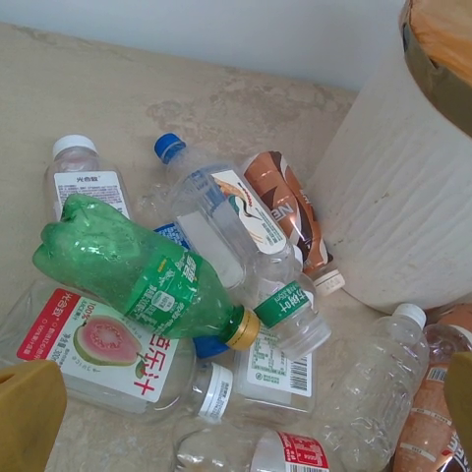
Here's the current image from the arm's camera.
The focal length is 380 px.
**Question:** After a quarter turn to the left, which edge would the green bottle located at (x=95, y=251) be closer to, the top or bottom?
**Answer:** Bottom.

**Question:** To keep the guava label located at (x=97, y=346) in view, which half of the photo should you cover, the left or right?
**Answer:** Right.

